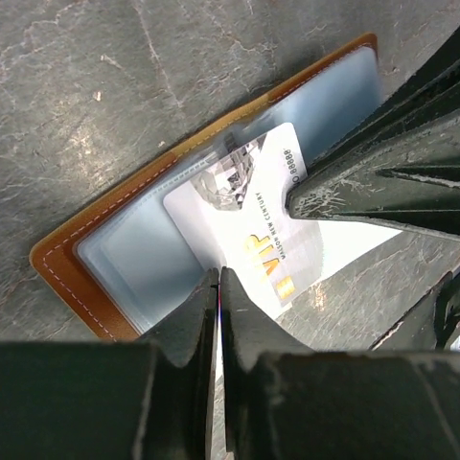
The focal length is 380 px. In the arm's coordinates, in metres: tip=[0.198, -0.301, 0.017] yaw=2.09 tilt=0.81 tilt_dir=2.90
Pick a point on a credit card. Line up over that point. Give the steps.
Credit card: at (236, 231)
Spot straight below the gripper: (202, 271)
Offset right in the image ~ 0.007 m
Offset up in the image ~ 0.020 m
Image right, in the arm's axes = (cos(yaw), sin(yaw)) = (cos(2.09), sin(2.09)) = (-0.496, 0.868)
Image up, in the arm's axes = (-sin(yaw), cos(yaw)) = (-0.868, -0.496)
Move = offset right * image right + offset up * image up = 0.007 * (-0.496, 0.868) + 0.020 * (-0.868, -0.496) = (-0.021, -0.004) m
Goal = tip + move = (0.198, -0.301) + (-0.021, -0.004) = (0.177, -0.305) m
Length of the move = sqrt((-0.021)**2 + (-0.004)**2) = 0.021 m
Lined up to begin with (within 0.02 m)? 0.021 >= 0.02, so no
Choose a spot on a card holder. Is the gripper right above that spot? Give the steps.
Card holder: at (68, 264)
Spot straight below the gripper: (202, 271)
Offset right in the image ~ -0.054 m
Offset up in the image ~ 0.019 m
Image right, in the arm's axes = (cos(yaw), sin(yaw)) = (cos(2.09), sin(2.09)) = (-0.496, 0.868)
Image up, in the arm's axes = (-sin(yaw), cos(yaw)) = (-0.868, -0.496)
Move = offset right * image right + offset up * image up = -0.054 * (-0.496, 0.868) + 0.019 * (-0.868, -0.496) = (0.010, -0.056) m
Goal = tip + move = (0.198, -0.301) + (0.010, -0.056) = (0.208, -0.357) m
Length of the move = sqrt(0.010**2 + (-0.056)**2) = 0.057 m
Lined up (within 0.02 m)? 0.057 >= 0.02, so no
